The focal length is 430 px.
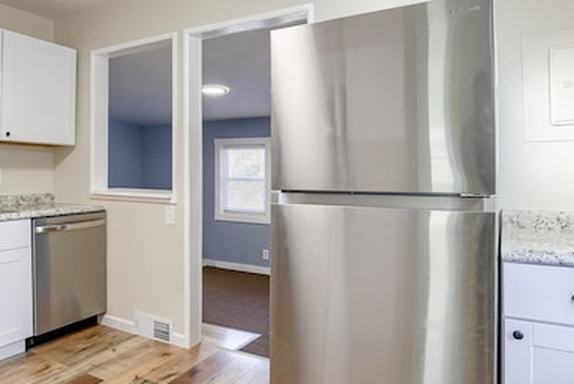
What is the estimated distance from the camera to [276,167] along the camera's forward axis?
1.66 meters

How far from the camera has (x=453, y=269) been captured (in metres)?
1.41

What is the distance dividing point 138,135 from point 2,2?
4642mm

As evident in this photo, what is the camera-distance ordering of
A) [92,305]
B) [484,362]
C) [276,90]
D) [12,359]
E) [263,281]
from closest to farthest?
1. [484,362]
2. [276,90]
3. [12,359]
4. [92,305]
5. [263,281]

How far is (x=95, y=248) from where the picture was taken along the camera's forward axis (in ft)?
9.81

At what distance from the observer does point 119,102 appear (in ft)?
17.8

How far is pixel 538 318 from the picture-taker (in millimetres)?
1455

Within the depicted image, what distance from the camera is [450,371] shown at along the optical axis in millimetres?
1424

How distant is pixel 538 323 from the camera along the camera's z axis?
1.45 metres

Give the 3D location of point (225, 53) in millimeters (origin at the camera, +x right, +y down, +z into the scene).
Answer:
(-542, -1189, 3607)

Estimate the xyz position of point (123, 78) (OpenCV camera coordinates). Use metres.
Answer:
(-1.73, -1.19, 4.28)

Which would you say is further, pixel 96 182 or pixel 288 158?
pixel 96 182

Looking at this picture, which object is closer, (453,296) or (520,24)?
(453,296)

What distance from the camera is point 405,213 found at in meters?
1.46

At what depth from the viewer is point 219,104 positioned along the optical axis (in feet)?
18.0

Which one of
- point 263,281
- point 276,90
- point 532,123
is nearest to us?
point 276,90

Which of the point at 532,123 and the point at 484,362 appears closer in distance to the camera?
the point at 484,362

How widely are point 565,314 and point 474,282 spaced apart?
0.27 m

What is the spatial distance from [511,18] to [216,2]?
1.59 m

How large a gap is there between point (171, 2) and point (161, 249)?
5.53ft

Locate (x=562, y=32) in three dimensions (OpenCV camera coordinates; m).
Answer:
(1.09, -0.65, 1.92)

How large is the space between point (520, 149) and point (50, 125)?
2.90 meters

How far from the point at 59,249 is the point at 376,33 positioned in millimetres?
2399
